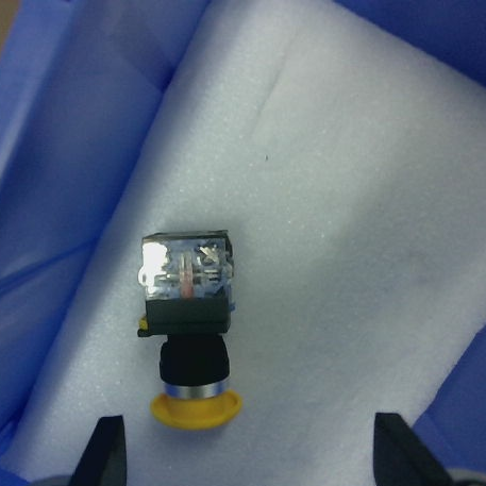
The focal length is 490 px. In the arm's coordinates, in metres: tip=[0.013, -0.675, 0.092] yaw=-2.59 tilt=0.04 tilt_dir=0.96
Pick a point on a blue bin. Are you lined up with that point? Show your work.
Blue bin: pixel (85, 69)
Where the gripper would land: (241, 362)
Error right in the picture ≈ -0.040 m
Error up in the picture ≈ 0.110 m
Picture right, in the arm's axes = (cos(yaw), sin(yaw)) = (cos(-2.59), sin(-2.59)) = (-0.852, -0.524)
Picture up, in the arm's axes = (-sin(yaw), cos(yaw)) = (0.524, -0.852)
Move = error right × picture right + error up × picture up = -0.040 × (-0.852, -0.524) + 0.110 × (0.524, -0.852) = (0.092, -0.073) m
New position = tip + move = (0.013, -0.675) + (0.092, -0.073) = (0.105, -0.748) m
Length of the move = √(0.092² + (-0.073)²) = 0.117 m
Lined up (within 0.02 m)? 0.117 ≥ 0.02, so no
